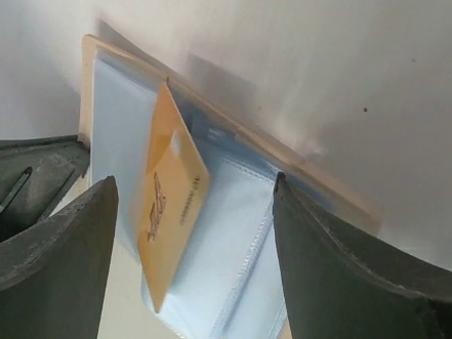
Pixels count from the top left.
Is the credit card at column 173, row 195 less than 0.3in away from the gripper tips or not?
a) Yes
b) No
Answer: b)
